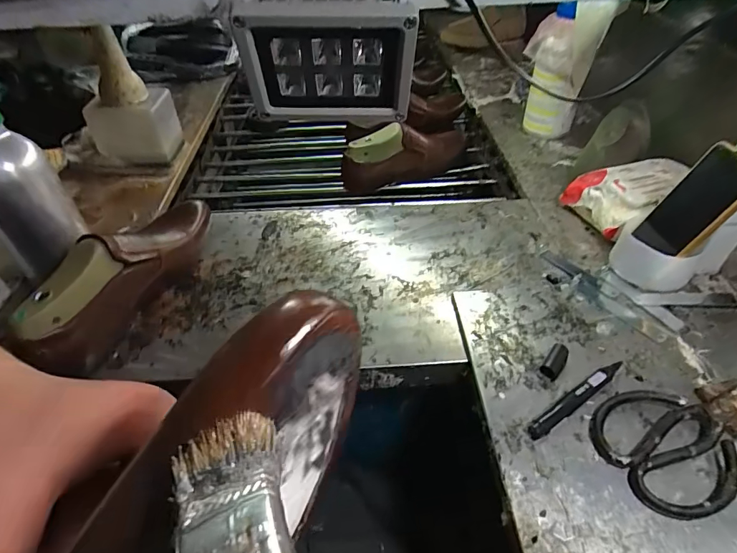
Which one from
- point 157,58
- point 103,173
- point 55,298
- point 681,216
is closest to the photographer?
point 55,298

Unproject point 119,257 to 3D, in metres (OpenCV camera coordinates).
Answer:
(-0.274, -0.021, 0.475)

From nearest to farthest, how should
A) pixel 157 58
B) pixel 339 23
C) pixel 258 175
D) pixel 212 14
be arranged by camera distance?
pixel 339 23
pixel 212 14
pixel 258 175
pixel 157 58

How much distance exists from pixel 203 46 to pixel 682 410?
1339mm

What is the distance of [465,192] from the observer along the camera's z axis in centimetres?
82.2

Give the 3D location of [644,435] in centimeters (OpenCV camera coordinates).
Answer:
(24.8, 14.3, 38.7)

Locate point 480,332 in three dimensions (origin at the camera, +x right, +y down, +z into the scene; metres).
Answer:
(0.125, 0.062, 0.480)

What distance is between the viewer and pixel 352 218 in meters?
0.660

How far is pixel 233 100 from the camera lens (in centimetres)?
112.6

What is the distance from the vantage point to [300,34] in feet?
0.891

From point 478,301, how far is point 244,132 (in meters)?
0.735

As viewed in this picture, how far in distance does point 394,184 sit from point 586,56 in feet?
1.338

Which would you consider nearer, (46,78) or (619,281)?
(619,281)

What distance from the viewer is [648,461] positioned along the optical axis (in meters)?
0.359

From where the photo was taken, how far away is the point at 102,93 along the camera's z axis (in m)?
0.721

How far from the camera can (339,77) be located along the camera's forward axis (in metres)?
0.311

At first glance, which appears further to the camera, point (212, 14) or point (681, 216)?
point (681, 216)

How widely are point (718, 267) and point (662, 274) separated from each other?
10.0cm

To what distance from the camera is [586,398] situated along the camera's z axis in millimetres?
404

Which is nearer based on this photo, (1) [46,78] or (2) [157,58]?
(2) [157,58]

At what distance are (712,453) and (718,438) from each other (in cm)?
1.5

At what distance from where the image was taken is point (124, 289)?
48.1cm

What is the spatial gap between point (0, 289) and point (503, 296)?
2.014 ft
